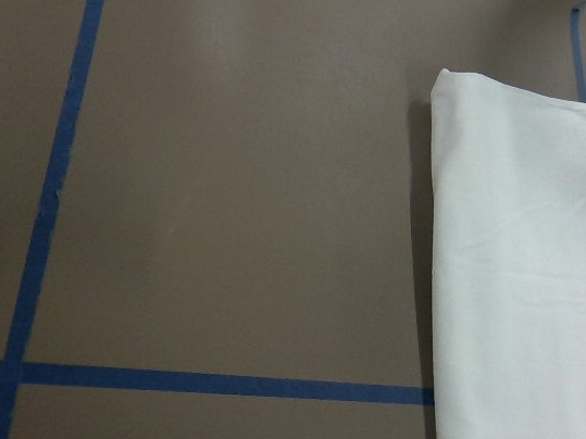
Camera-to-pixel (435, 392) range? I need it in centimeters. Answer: approximately 31.5 cm
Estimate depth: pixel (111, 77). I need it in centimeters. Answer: approximately 29.7 cm
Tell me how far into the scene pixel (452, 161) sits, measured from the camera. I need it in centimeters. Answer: approximately 35.7 cm
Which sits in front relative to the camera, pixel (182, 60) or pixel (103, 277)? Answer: pixel (103, 277)
